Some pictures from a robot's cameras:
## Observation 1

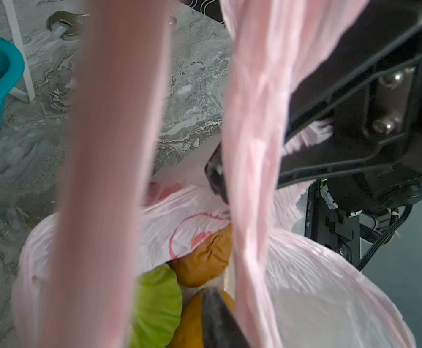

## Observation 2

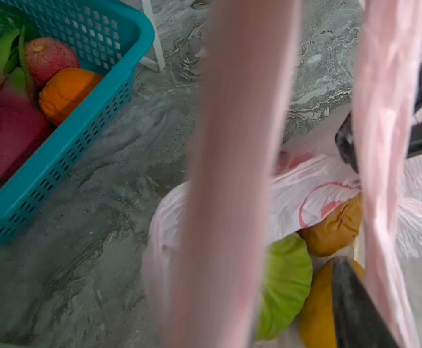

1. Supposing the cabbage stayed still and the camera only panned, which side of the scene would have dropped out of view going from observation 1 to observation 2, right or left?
Right.
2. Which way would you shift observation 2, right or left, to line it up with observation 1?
Left.
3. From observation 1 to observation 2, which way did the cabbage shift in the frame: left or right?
Right.
